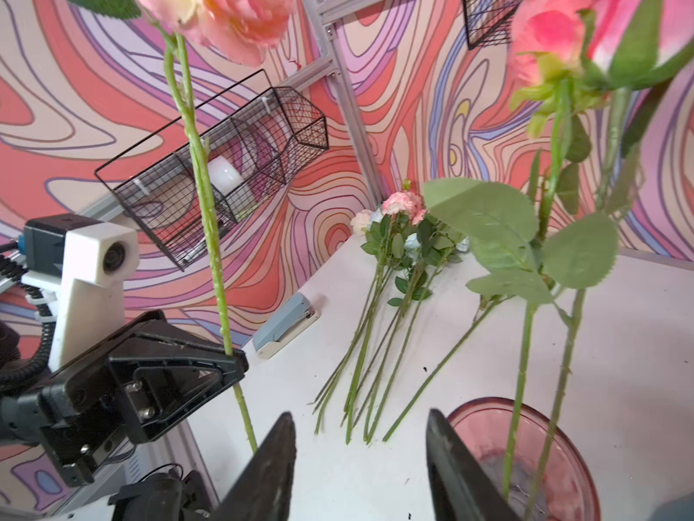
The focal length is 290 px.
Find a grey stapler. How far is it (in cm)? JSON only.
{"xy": [295, 315], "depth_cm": 62.4}
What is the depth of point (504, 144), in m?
0.590
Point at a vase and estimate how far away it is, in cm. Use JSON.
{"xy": [575, 505], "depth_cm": 18.2}
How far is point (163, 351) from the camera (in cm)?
19.3
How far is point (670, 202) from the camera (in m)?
0.462
